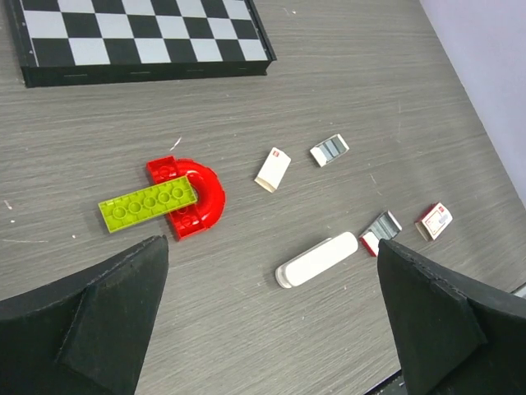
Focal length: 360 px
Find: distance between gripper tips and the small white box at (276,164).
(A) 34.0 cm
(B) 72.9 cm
A
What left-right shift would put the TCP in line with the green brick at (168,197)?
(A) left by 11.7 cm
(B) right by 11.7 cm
A
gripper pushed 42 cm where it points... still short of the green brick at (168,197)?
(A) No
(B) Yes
A
